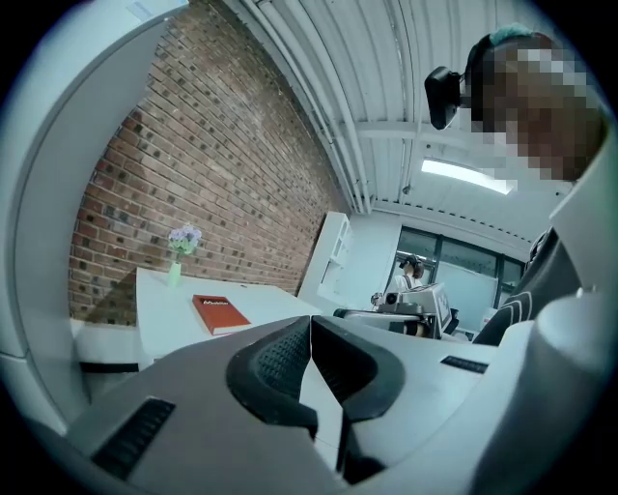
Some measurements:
the surface at (353, 246) or the surface at (262, 269) nearer to camera
the surface at (262, 269)
the surface at (304, 216) or the surface at (321, 238) nearer to camera
the surface at (304, 216)
the surface at (413, 141) or the surface at (436, 271) nearer to camera
the surface at (413, 141)
I'd like the distance from the camera to the surface at (205, 188).
0.79 m
Now find how far the surface at (413, 141) is from the surface at (436, 271).
2.74 m
